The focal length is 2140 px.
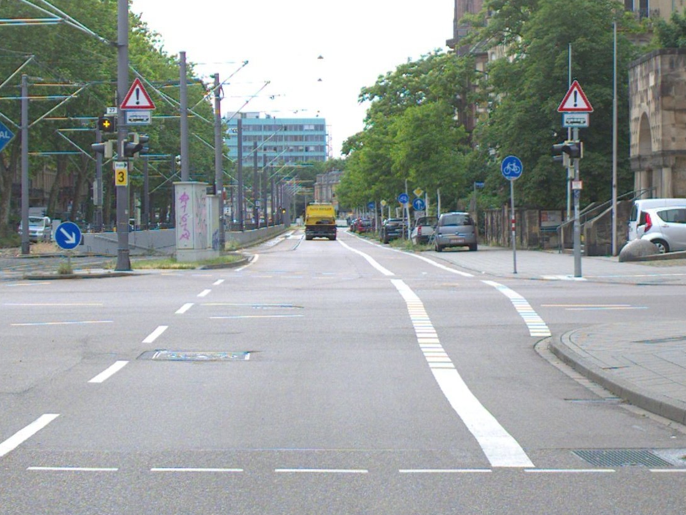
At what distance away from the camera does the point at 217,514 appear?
10560mm

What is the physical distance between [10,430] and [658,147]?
211 feet

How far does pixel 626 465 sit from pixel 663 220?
5194 cm

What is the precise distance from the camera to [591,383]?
792 inches

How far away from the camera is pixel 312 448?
1353cm

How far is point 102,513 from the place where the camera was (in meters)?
10.6

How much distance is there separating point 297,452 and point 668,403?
15.0 ft

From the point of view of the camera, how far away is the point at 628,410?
17.3 meters

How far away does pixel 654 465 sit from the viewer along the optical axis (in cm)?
1272

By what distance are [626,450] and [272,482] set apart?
274cm

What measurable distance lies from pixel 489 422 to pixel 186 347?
27.3 feet

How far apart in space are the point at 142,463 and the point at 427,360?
397 inches

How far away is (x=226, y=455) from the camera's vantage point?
13174 millimetres

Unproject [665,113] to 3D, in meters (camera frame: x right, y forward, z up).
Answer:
(11.46, 76.09, 5.09)

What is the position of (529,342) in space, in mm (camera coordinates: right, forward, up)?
(2177, 25023, -987)

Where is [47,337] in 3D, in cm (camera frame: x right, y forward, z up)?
(-344, 2501, -92)

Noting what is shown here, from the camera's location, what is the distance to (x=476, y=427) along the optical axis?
15.2 m

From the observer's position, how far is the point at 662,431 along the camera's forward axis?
1501cm
